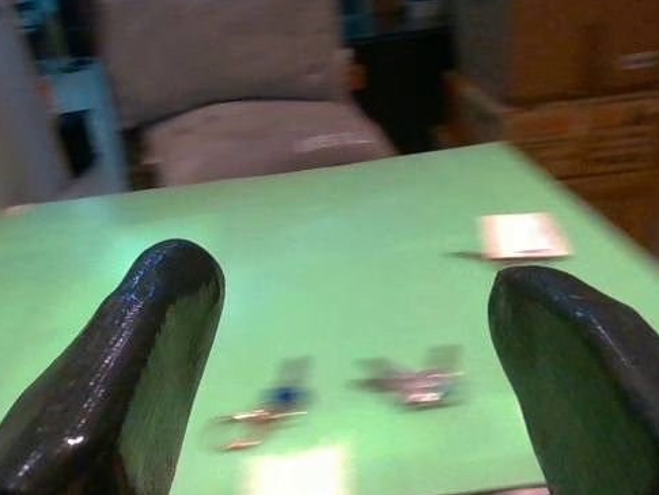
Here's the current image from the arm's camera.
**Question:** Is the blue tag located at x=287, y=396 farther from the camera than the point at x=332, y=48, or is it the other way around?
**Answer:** point at x=332, y=48

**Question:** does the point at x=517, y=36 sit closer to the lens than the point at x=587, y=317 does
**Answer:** No.

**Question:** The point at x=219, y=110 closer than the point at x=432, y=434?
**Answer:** No.

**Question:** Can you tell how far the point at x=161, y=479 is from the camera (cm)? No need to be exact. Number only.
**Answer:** 8

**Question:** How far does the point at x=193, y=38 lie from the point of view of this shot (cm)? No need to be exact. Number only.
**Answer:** 88

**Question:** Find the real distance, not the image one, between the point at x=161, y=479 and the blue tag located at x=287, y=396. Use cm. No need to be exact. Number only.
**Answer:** 27

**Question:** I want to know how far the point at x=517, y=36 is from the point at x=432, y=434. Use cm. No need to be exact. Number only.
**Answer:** 90

